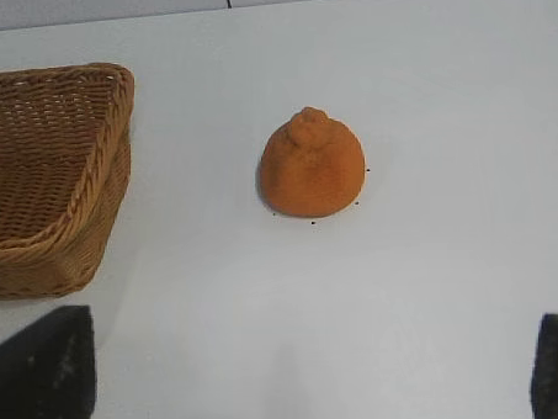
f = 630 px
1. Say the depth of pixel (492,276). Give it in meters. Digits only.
0.42
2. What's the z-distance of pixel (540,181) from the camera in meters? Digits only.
0.47
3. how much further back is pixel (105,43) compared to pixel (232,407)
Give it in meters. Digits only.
0.31
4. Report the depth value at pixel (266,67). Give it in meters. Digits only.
0.62
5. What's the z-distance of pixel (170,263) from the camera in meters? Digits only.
0.47
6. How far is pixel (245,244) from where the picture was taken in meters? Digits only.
0.47
